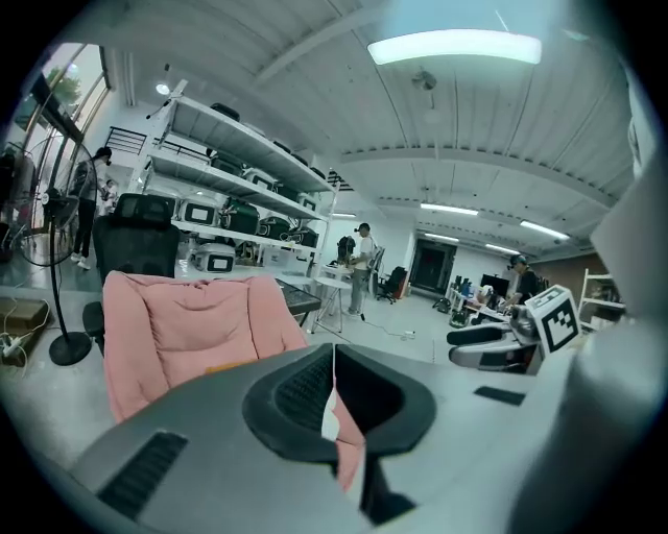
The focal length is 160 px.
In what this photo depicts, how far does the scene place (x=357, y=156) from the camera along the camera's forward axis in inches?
98.04

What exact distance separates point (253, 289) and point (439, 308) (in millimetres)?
5539

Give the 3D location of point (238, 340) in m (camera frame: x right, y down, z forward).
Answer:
(-0.372, 0.290, 0.534)

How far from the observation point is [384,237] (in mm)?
4859

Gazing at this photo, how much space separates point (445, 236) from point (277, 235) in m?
4.986

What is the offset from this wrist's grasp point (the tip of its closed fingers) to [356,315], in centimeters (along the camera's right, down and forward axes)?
(41.9, 84.8, 272.0)

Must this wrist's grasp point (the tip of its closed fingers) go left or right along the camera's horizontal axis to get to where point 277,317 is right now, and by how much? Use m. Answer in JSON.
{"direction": "left", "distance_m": 0.242}

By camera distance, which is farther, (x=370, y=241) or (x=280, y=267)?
(x=370, y=241)

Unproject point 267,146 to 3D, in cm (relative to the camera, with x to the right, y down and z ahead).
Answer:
(-59.2, -109.0, 116.5)

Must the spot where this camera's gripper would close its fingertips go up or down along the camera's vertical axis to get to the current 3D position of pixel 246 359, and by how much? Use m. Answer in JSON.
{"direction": "down", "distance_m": 0.312}

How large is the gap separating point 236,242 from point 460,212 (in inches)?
165.76

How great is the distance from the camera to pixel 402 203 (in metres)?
3.978

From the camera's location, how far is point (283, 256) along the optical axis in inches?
78.27

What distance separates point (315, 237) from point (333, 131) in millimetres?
1796

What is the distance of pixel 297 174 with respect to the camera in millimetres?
1708

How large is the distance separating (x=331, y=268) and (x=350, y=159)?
2059 mm

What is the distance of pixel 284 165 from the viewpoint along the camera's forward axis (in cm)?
150.9

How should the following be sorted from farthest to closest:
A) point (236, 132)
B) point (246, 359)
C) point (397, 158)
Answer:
point (397, 158), point (236, 132), point (246, 359)

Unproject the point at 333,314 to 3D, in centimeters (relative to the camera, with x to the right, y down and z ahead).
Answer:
(0.3, 83.6, 269.8)

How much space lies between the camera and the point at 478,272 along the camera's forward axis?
4003 mm

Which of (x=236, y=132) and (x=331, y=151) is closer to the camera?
(x=236, y=132)

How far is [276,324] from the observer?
60.8 centimetres

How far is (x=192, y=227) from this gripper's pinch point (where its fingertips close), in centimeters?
130.9

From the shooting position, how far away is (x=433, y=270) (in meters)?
4.582

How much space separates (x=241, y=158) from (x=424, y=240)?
522.5 cm

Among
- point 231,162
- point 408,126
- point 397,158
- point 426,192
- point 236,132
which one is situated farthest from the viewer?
point 426,192
